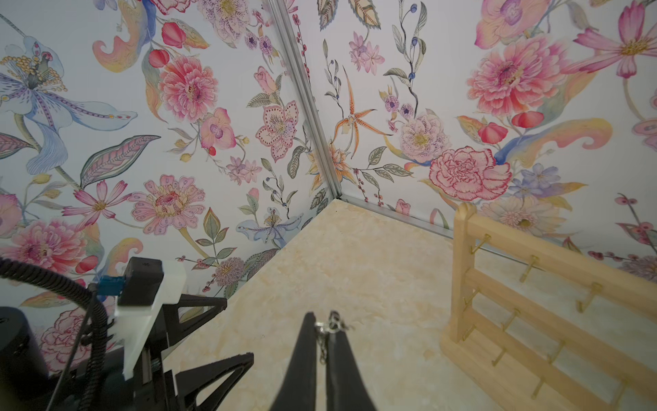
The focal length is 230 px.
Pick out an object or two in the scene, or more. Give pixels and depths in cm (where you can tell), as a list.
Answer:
- thin silver necklace (324,333)
- bench (355,271): 58.9 cm
- jewelry display stand (461,277): 30.5 cm

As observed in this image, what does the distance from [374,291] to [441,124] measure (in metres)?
0.372

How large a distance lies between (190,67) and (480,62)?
581mm

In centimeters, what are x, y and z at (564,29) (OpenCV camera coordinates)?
(32.1, -20.4, 30.0)

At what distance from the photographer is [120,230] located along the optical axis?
0.503 m

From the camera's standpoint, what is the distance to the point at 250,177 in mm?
676

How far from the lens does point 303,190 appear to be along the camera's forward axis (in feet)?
2.671

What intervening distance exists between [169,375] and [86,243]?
0.418 meters

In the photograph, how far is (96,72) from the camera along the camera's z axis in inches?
16.74

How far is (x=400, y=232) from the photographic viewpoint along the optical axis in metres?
0.641

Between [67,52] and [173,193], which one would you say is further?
[173,193]

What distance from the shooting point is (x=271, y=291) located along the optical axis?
0.621 m

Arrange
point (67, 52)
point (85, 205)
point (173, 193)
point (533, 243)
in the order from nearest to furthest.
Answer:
1. point (533, 243)
2. point (67, 52)
3. point (85, 205)
4. point (173, 193)

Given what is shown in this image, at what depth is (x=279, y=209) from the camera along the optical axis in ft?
2.516

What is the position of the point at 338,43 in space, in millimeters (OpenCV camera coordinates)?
(42, -346, 556)

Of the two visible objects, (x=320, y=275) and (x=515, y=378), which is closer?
(x=515, y=378)

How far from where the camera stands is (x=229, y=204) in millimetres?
651

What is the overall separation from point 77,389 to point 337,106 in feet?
2.188
